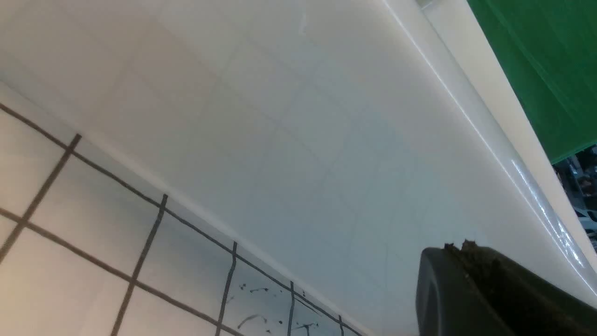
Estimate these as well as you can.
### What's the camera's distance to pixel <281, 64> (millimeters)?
155

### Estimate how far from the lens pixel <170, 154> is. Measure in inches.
8.1

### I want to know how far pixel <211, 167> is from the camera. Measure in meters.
0.209

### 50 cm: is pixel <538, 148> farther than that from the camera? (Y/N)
N

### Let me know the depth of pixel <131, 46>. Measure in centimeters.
16.5

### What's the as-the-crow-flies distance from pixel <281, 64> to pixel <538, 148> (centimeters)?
26.9

